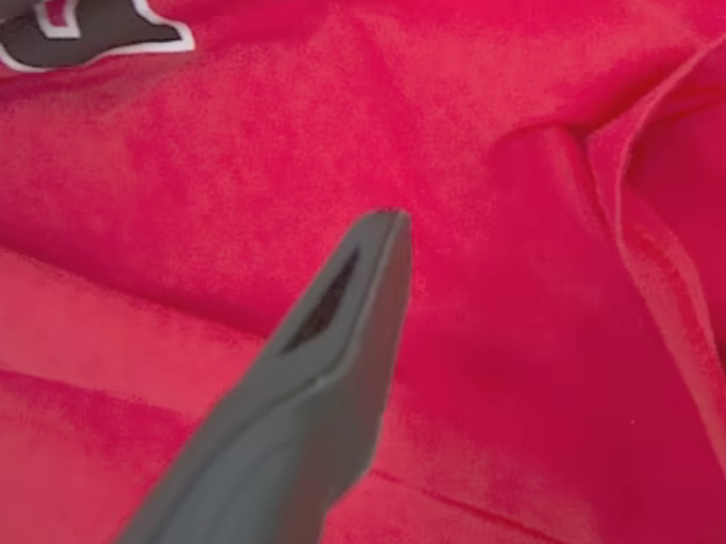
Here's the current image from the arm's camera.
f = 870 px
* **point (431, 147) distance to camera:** 17.3 centimeters
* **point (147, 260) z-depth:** 20.2 centimeters
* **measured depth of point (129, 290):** 20.3 centimeters
